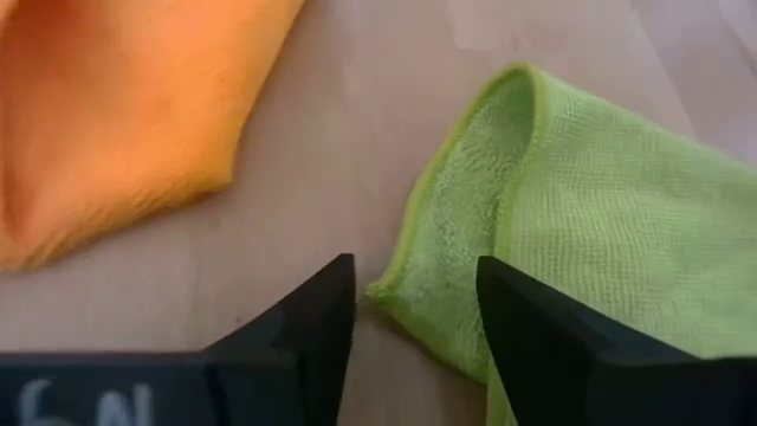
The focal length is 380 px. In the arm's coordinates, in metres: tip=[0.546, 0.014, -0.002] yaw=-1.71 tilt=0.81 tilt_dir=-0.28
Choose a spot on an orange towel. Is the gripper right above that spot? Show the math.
Orange towel: at (120, 118)
Spot straight below the gripper: (413, 275)
Gap right in the image ≈ -0.083 m
Gap up in the image ≈ 0.037 m
Image right, in the arm's axes = (cos(yaw), sin(yaw)) = (cos(-1.71), sin(-1.71)) = (-0.139, -0.990)
Image up, in the arm's axes = (-sin(yaw), cos(yaw)) = (0.990, -0.139)
Move = gap right · image right + gap up · image up = -0.083 · (-0.139, -0.990) + 0.037 · (0.990, -0.139) = (0.048, 0.077) m
Target = tip + move = (0.546, 0.014) + (0.048, 0.077) = (0.594, 0.091) m
Distance to move = √(0.048² + 0.077²) = 0.091 m
Lined up (within 0.02 m)? 0.091 ≥ 0.02, so no
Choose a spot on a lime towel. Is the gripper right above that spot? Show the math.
Lime towel: at (615, 213)
Spot straight below the gripper: (413, 275)
Gap right in the image ≈ 0.066 m
Gap up in the image ≈ 0.021 m
Image right, in the arm's axes = (cos(yaw), sin(yaw)) = (cos(-1.71), sin(-1.71)) = (-0.139, -0.990)
Image up, in the arm's axes = (-sin(yaw), cos(yaw)) = (0.990, -0.139)
Move = gap right · image right + gap up · image up = 0.066 · (-0.139, -0.990) + 0.021 · (0.990, -0.139) = (0.012, -0.068) m
Target = tip + move = (0.546, 0.014) + (0.012, -0.068) = (0.558, -0.054) m
Distance to move = √(0.012² + (-0.068)²) = 0.069 m
Lined up (within 0.02 m)? 0.069 ≥ 0.02, so no
